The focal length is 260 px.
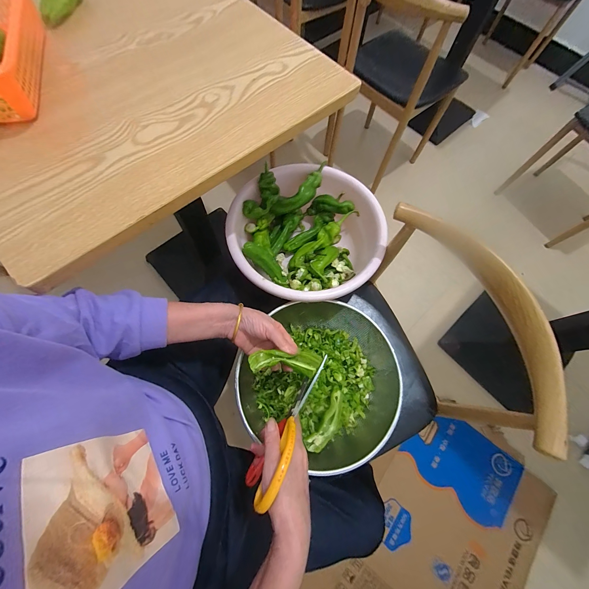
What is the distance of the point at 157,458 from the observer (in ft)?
0.97

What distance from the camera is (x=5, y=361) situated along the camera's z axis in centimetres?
21.4

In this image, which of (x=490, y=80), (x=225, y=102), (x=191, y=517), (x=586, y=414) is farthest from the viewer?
(x=490, y=80)

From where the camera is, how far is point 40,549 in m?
0.17

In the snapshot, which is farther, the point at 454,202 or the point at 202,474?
the point at 454,202

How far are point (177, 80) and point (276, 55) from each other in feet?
0.69

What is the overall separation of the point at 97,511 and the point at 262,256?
0.43 m

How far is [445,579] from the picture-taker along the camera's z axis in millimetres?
763

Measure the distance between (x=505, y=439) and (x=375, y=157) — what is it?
160.9cm

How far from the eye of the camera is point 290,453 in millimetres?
301

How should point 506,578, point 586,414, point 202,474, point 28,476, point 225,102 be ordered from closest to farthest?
point 28,476, point 202,474, point 225,102, point 506,578, point 586,414

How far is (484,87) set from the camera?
1.38 m

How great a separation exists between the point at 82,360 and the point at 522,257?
6.695 feet

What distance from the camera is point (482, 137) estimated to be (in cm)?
144.8

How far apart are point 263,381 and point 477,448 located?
2.845 feet

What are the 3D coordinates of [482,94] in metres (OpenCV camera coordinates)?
(1.002, -1.063, 1.389)

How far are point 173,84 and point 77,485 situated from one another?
0.68 metres

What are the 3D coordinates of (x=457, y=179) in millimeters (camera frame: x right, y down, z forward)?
(933, -660, 1491)

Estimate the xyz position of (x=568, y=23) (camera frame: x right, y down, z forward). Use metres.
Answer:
(1.345, -1.330, 1.280)

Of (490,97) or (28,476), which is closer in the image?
(28,476)

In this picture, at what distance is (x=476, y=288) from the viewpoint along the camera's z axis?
3.493 feet

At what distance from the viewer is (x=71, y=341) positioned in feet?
0.92

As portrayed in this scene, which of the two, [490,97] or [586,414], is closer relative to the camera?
[586,414]
